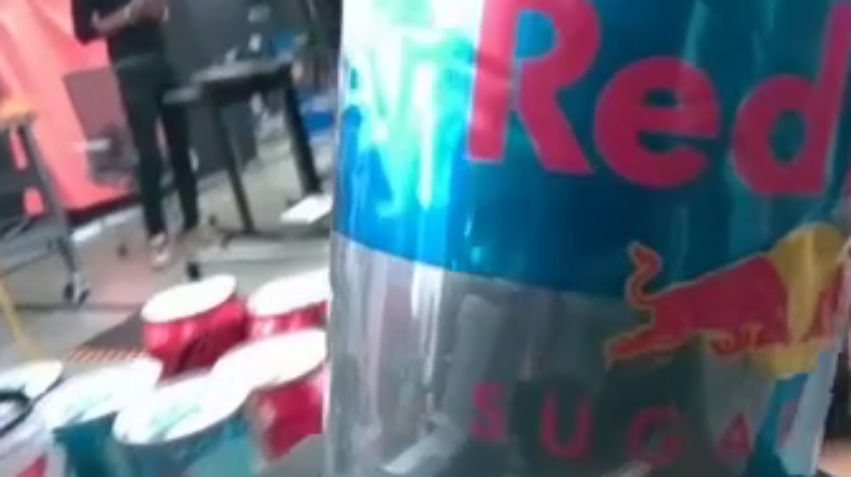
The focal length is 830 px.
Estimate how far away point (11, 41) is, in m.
4.595
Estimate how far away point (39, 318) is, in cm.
391.4
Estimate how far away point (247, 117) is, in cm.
463.0
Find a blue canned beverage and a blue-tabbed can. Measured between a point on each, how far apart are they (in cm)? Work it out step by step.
Blue canned beverage: at (623, 21), depth ≈ 6.0 cm
Blue-tabbed can: at (189, 450), depth ≈ 29.5 cm
Gap in the image plane ≈ 12.7 cm
Depth gap = 29.5 - 6.0 = 23.5 cm
Straight-line distance = √(gap in the image plane² + depth gap²) = √(12.7² + 23.5²) = 26.7 cm
